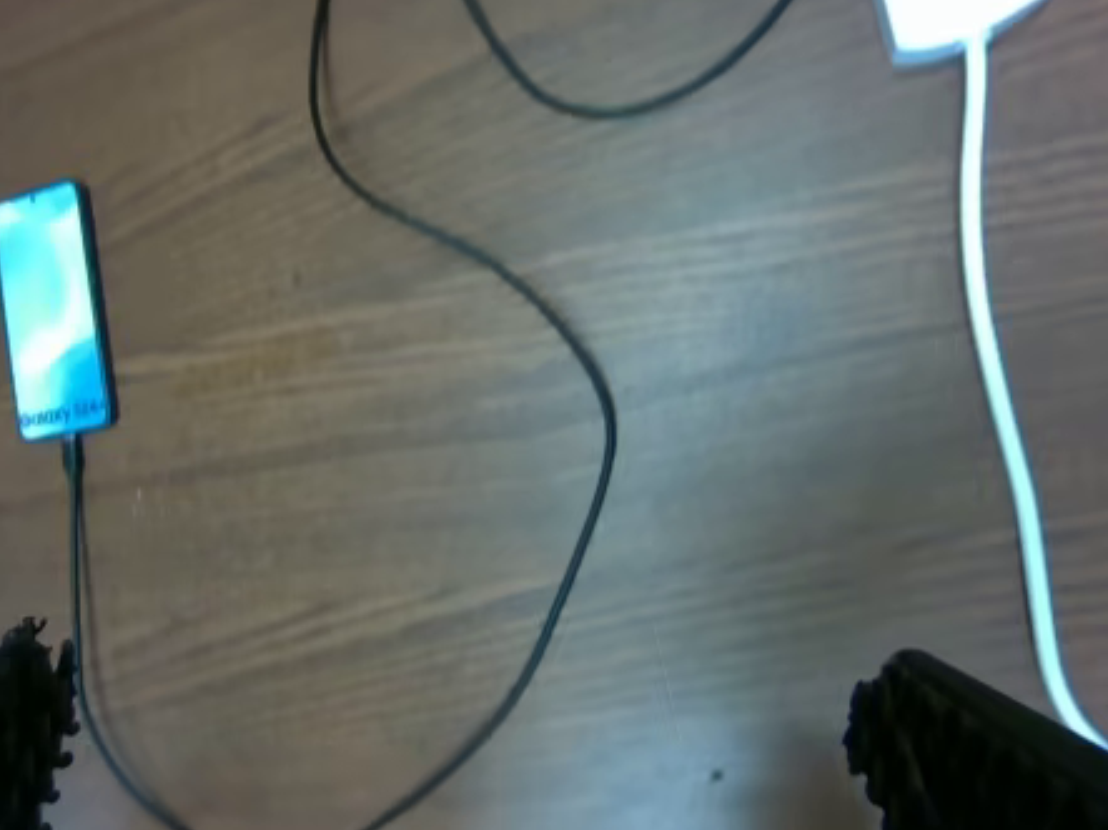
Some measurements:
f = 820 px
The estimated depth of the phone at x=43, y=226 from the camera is 51.5 cm.
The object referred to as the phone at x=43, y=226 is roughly 15.7 cm long.
